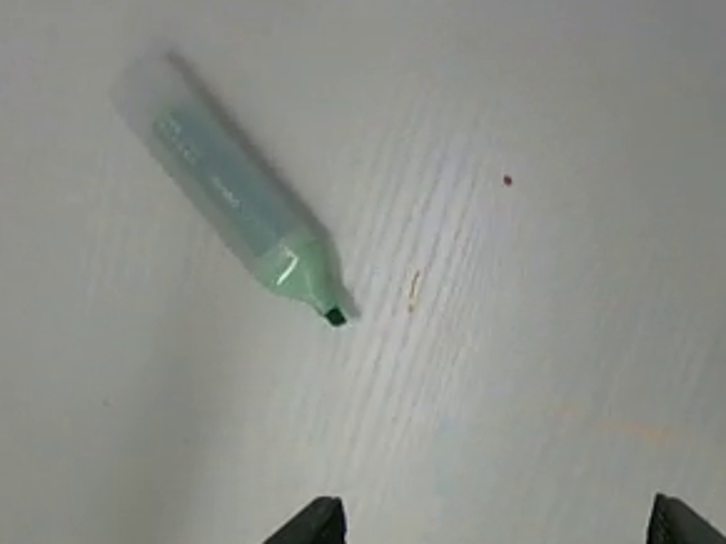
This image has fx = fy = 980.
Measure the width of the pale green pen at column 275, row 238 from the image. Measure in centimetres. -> 2.5
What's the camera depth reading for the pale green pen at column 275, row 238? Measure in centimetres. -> 30.1
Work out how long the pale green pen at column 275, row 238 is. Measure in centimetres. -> 10.6
